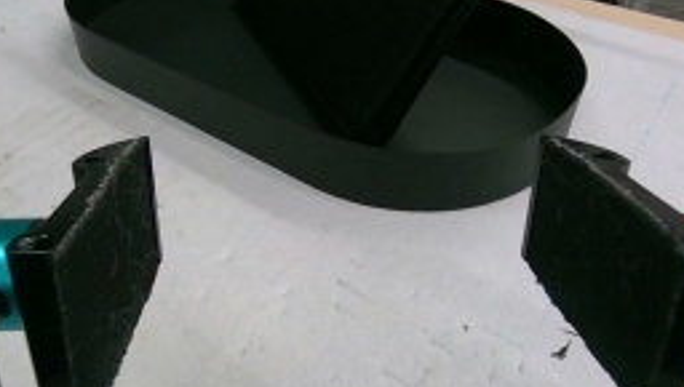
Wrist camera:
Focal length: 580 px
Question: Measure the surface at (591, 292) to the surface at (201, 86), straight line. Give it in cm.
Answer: 19.9 centimetres

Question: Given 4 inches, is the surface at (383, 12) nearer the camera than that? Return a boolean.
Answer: False

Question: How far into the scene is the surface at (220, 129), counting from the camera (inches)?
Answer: 10.4 inches

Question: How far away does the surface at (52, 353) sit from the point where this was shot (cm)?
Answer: 7.3 centimetres

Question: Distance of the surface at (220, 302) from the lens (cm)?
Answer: 19.9 centimetres

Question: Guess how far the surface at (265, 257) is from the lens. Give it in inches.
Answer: 8.5 inches

